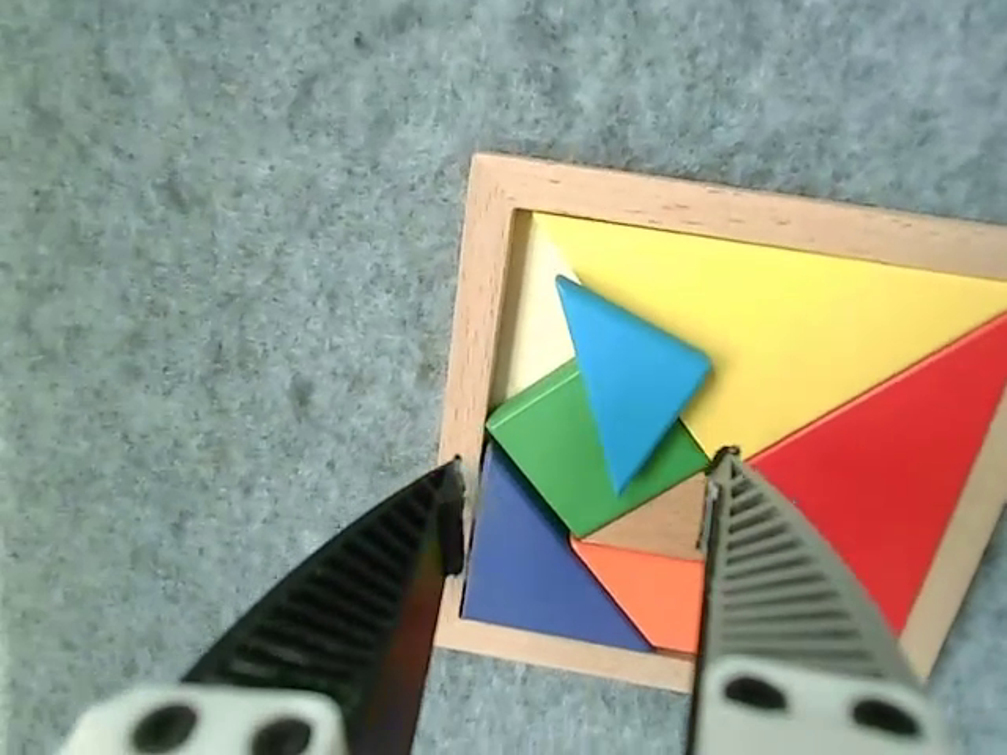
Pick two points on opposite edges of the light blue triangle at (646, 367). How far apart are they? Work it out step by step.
Actual size: about 2.4 cm
Edges: (585, 385), (702, 352)
Apparent size = sqrt((702 - 585)^2 + (385 - 352)^2) = 122 px
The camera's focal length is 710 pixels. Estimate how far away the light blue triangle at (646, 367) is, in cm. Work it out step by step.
Depth = focal length * actual size / apparent size = 710 * 2.4 / 122 = 14.0 cm
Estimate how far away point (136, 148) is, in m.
0.16
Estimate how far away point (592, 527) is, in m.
0.16
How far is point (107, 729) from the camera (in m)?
0.07
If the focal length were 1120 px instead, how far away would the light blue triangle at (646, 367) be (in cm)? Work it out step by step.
Depth = focal length * actual size / apparent size = 1120 * 2.4 / 122 = 22.0 cm
